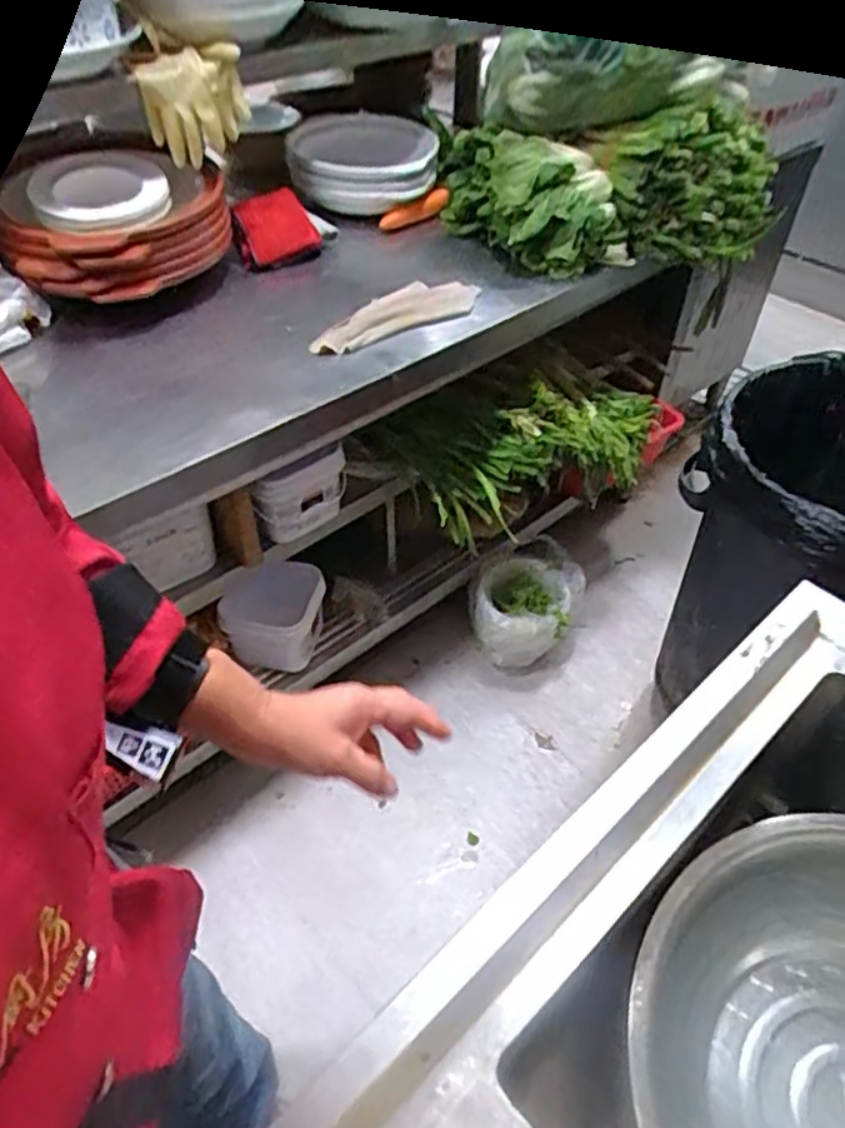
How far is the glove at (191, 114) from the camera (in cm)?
119.7
